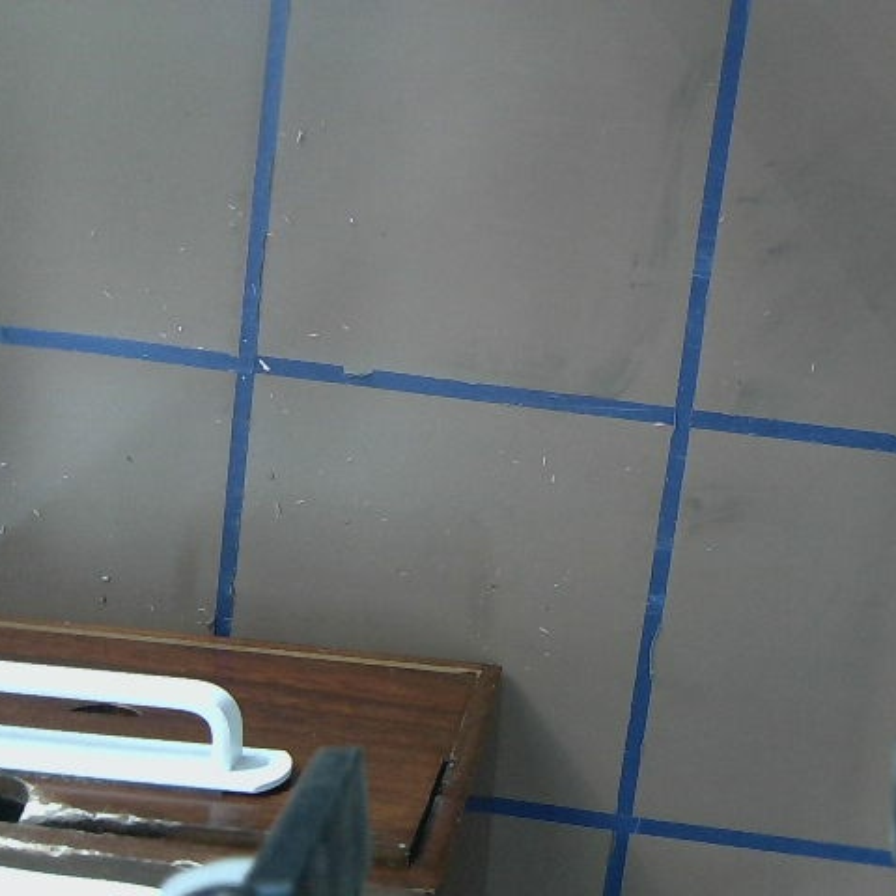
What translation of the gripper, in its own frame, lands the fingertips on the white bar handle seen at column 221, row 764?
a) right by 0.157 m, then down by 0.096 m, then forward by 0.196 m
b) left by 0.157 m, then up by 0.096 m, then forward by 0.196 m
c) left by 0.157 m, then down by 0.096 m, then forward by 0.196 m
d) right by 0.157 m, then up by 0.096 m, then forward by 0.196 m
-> c
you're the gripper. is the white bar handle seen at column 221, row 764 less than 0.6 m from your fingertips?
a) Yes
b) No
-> a
